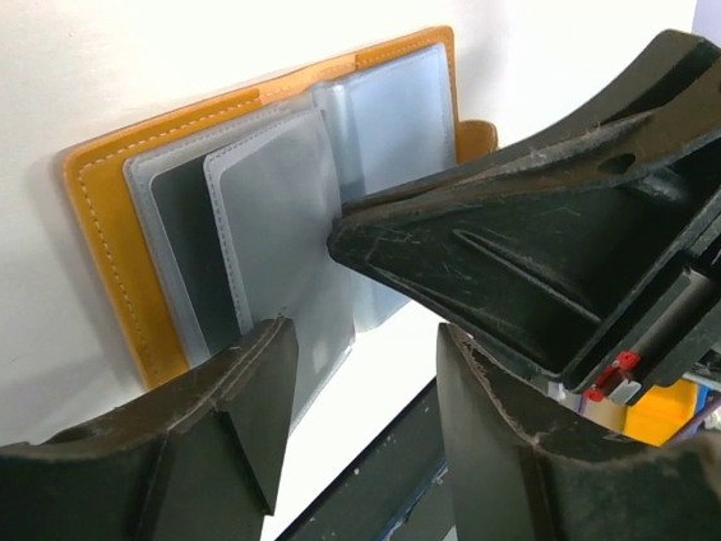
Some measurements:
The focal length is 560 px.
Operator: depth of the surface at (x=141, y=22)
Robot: Its depth is about 12.9 centimeters.
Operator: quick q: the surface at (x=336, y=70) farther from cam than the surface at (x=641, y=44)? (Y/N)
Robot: N
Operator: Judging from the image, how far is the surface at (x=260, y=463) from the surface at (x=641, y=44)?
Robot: Around 44.6 centimeters.
